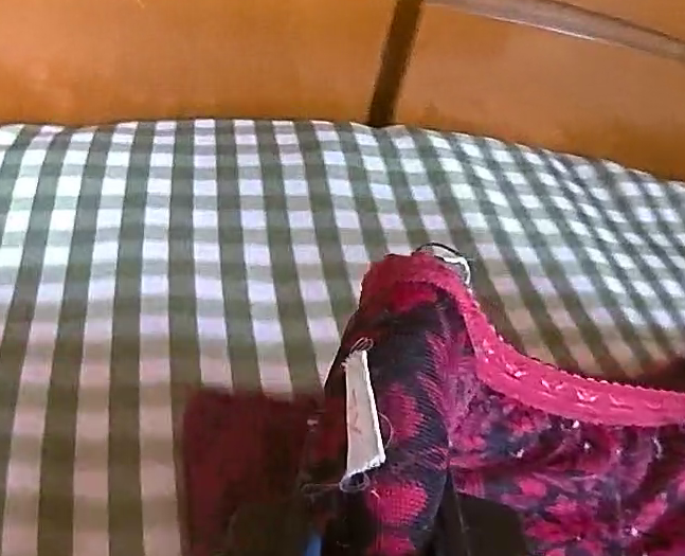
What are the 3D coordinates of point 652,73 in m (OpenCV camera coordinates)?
(0.247, -0.165, 0.462)

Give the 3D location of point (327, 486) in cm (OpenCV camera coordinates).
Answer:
(-0.2, 3.1, 9.4)

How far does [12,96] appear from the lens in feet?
1.345

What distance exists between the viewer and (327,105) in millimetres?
458

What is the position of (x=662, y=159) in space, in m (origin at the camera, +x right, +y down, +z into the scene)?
(0.284, -0.107, 0.526)

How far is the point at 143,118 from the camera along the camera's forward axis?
440 millimetres

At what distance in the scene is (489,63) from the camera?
1.475 feet

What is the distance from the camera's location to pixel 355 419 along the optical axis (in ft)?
0.328

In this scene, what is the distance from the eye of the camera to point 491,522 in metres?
0.088

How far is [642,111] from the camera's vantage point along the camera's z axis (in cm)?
48.9

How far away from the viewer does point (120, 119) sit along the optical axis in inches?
17.19

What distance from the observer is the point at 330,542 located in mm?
90
